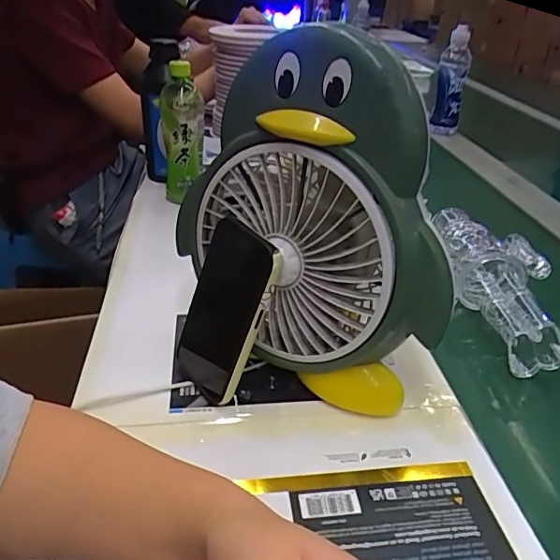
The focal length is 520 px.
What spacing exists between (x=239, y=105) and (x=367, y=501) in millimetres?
316

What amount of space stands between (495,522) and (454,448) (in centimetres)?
6.5

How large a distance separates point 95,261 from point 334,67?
0.985 metres

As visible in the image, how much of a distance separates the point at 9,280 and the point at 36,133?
369mm

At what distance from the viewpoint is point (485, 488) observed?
0.390m

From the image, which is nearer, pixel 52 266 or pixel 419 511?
pixel 419 511

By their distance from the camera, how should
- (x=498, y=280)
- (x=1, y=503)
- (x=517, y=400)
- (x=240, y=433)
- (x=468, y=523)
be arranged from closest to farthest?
(x=1, y=503) → (x=468, y=523) → (x=240, y=433) → (x=517, y=400) → (x=498, y=280)

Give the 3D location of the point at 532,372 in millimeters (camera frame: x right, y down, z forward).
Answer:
(246, 90, 511)

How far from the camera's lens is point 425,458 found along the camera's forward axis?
0.412 metres

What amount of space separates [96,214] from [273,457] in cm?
91.4

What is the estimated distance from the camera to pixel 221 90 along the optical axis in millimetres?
1078

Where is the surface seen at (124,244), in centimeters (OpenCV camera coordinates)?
(-22.2, -5.0, 74.4)

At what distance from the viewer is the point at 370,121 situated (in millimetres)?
378

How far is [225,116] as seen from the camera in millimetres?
437

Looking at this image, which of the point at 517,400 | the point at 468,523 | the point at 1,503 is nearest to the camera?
the point at 1,503

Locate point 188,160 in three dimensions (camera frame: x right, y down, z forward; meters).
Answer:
(-0.139, -0.181, 0.794)

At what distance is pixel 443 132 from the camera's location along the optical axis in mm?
1214

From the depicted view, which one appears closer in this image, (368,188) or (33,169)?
(368,188)

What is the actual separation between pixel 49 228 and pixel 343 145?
99.1 centimetres

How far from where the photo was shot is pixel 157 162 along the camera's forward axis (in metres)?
0.862

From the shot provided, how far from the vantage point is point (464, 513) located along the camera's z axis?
0.370 metres

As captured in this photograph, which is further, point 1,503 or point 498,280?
point 498,280

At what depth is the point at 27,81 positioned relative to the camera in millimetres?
1234
